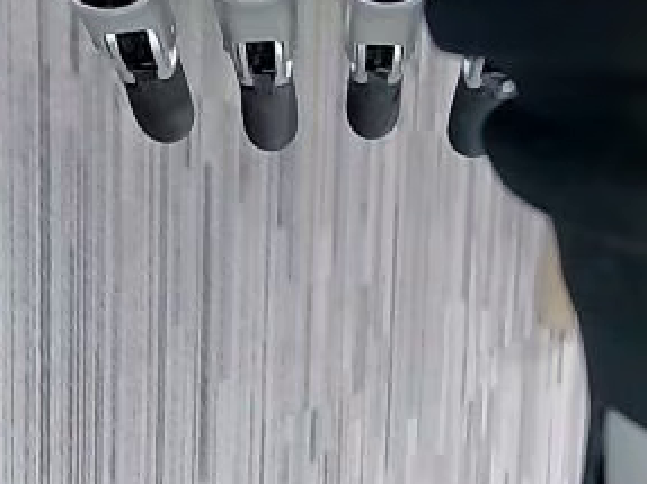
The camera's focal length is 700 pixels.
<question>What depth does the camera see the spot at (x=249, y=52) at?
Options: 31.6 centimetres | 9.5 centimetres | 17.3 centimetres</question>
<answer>17.3 centimetres</answer>
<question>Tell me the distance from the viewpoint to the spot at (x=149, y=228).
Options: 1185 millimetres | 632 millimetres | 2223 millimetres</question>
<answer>632 millimetres</answer>
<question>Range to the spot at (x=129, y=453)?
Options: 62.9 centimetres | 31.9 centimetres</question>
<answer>62.9 centimetres</answer>
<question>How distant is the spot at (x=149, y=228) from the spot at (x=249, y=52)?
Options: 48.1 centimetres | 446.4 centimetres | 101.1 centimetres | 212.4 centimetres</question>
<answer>48.1 centimetres</answer>
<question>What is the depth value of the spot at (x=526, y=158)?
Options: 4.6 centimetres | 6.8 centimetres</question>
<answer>6.8 centimetres</answer>
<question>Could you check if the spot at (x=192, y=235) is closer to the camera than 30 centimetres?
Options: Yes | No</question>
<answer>No</answer>
